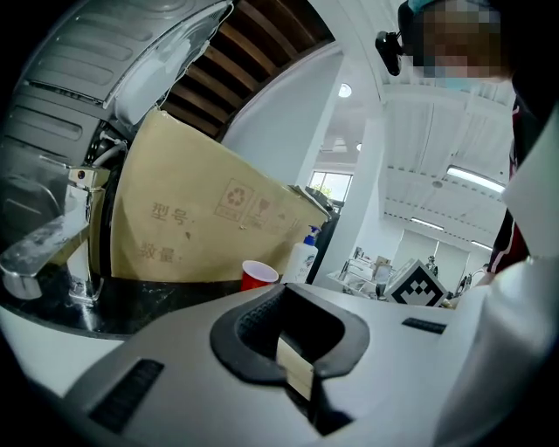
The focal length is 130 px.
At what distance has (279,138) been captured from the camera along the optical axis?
33.68 inches

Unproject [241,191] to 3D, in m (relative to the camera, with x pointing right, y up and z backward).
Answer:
(-0.070, 0.054, -0.228)

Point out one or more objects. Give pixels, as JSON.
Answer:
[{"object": "chrome faucet", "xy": [52, 244]}]

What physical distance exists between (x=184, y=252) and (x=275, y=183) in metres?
0.219

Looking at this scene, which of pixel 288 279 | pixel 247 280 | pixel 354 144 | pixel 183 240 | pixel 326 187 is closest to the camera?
pixel 183 240

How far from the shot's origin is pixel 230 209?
0.229m

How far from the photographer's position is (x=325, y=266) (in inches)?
51.50

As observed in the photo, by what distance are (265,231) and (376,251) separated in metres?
6.269

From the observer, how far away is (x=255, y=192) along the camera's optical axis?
0.245 metres

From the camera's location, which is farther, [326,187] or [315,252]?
[326,187]

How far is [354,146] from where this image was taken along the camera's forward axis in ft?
11.090

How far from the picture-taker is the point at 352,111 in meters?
2.235

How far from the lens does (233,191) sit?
0.722 feet

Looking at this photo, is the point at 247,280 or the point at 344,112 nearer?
the point at 247,280

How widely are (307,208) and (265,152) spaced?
2.455 ft

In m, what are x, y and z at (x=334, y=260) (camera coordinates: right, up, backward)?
(0.553, -0.400, -1.259)

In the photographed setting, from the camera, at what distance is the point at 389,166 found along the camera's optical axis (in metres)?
2.233

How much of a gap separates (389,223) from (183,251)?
6.609m
